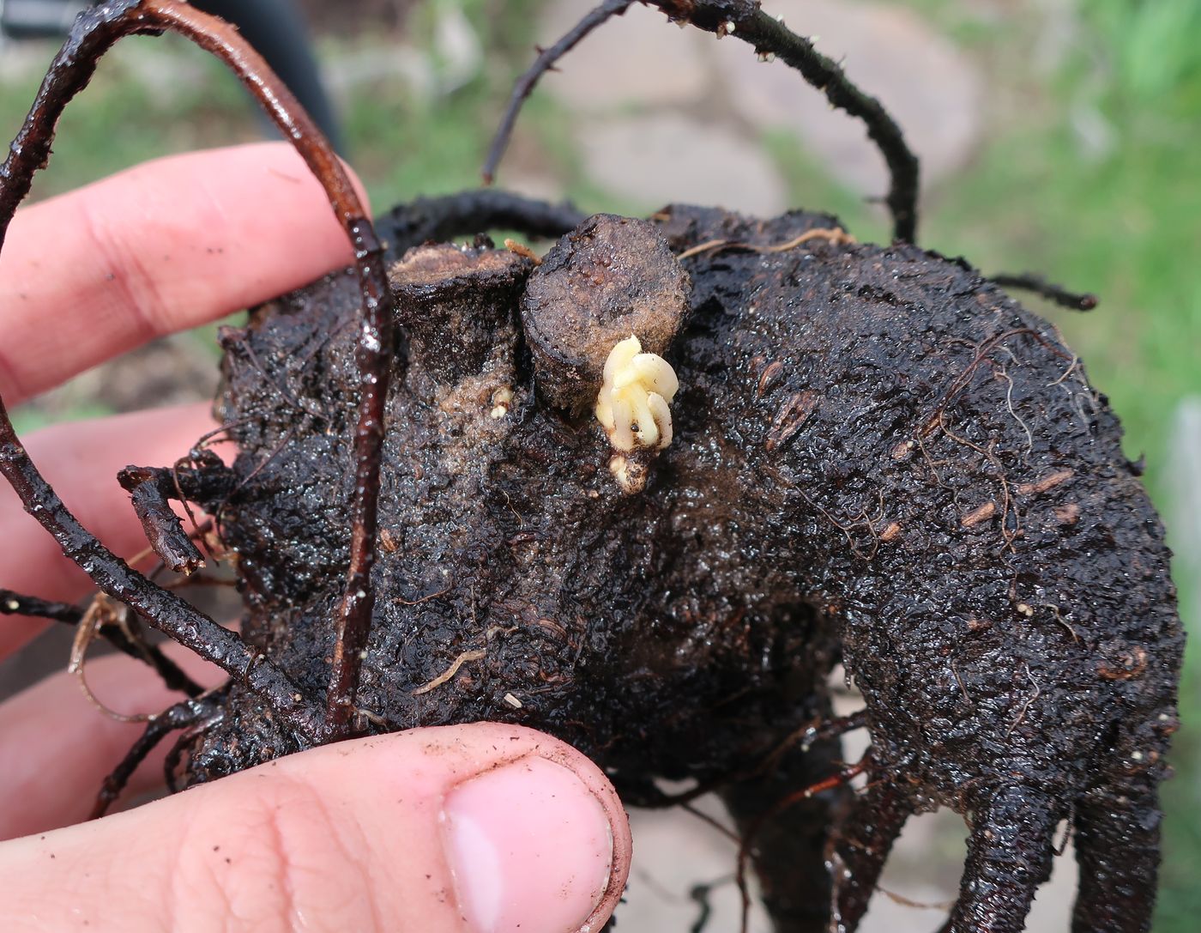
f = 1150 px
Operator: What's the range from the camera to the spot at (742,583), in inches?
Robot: 5.5 in.
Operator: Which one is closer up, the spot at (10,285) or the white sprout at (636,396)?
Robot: The white sprout at (636,396).
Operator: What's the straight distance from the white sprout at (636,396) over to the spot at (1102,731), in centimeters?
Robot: 6.1 cm.
